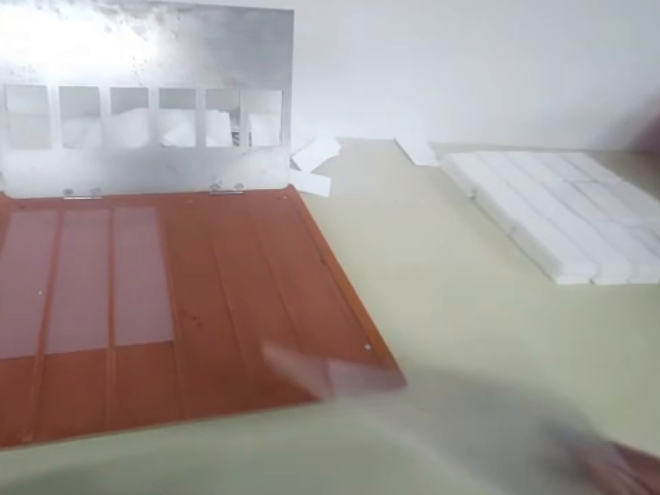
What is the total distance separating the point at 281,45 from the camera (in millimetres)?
400

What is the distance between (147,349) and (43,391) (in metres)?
0.070

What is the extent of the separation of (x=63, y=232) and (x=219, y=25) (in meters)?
0.300

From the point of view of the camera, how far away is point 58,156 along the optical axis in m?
0.357

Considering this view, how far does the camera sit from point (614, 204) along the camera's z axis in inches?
23.98

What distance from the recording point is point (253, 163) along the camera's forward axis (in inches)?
17.48

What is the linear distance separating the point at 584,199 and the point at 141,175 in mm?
523

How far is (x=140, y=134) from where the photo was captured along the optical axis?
384 mm

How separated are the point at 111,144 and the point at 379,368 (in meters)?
0.337

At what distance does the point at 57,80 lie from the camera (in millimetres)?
323

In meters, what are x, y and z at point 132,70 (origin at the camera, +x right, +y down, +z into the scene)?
(-0.181, -0.216, 0.349)

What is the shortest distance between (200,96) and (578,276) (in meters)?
0.442

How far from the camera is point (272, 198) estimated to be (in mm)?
464

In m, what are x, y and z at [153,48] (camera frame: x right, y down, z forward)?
(-0.160, -0.243, 0.347)

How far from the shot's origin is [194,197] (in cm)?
43.2

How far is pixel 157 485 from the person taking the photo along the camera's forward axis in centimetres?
25.3

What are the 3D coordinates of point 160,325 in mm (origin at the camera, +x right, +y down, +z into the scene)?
(-127, 77, 327)

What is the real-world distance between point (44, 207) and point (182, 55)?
0.235m
